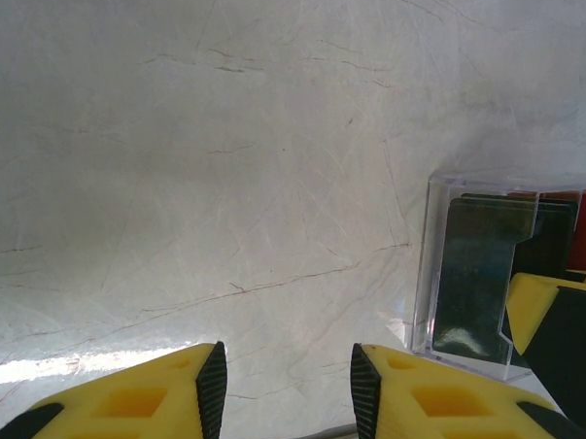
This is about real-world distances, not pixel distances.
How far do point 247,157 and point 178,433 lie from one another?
96mm

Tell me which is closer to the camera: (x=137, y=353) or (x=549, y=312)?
(x=137, y=353)

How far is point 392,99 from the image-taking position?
172 mm

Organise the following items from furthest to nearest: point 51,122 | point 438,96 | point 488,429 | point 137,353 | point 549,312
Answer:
point 438,96
point 549,312
point 137,353
point 51,122
point 488,429

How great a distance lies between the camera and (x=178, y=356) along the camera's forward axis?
0.080 meters

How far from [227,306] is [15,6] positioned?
0.357 feet

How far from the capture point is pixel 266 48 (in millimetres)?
131

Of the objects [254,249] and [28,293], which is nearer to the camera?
[28,293]

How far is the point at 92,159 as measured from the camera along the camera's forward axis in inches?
4.22

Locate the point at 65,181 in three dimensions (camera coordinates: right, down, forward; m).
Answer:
(-0.063, -0.011, 0.104)

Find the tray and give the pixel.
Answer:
(427, 267)

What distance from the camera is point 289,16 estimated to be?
5.26 inches

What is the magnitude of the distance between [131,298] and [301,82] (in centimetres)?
9.7

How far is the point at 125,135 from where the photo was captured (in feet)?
0.364

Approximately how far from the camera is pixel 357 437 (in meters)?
0.205

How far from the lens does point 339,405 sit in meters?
0.196

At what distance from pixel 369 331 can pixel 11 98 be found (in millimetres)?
175

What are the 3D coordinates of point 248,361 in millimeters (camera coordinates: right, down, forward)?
(-18, 58, 155)
